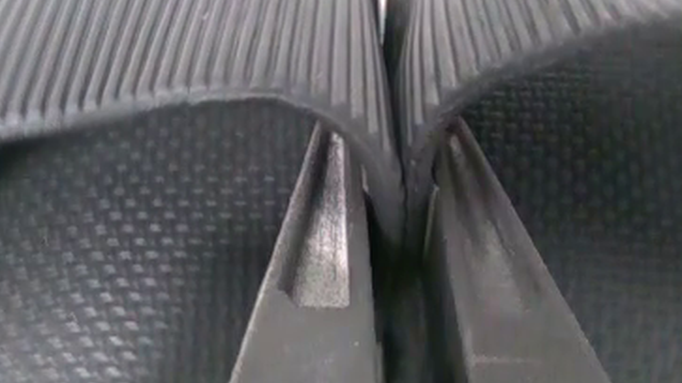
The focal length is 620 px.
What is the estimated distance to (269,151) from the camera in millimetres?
138

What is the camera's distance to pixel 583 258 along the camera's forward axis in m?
0.13

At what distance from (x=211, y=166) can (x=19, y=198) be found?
0.133ft

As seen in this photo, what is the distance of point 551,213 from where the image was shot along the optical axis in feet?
0.44

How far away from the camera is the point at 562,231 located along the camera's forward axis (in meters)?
0.13

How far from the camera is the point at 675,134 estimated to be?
5.45 inches

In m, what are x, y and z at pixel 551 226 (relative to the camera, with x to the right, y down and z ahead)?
(0.046, 0.007, 0.133)

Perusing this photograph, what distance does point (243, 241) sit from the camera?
131 mm

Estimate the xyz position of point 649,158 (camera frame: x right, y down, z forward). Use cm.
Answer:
(7.1, -0.8, 13.9)

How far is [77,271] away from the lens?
4.92 inches

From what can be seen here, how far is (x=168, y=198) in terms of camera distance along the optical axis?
0.13 m

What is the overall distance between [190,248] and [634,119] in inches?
4.07

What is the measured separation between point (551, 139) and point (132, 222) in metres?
0.10
